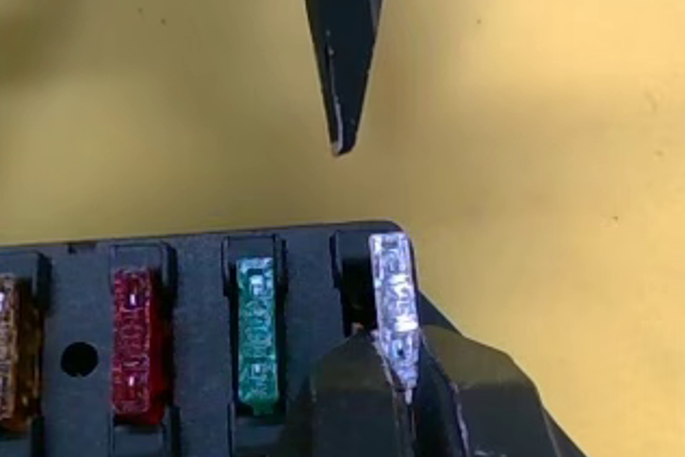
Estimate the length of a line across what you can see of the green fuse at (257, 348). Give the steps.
True span ~ 2.2 cm
Edges: (257, 258), (257, 414)
Apparent span = 414 - 258 = 156 px
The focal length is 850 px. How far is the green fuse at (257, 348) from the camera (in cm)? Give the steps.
Depth = focal length * true span / apparent span = 850 * 2.2 / 156 = 12.0 cm
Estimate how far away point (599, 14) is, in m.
0.174
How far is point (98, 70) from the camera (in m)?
0.163
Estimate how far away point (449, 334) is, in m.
0.098
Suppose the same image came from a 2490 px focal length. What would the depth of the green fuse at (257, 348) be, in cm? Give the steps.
Depth = focal length * true span / apparent span = 2490 * 2.2 / 156 = 35.1 cm
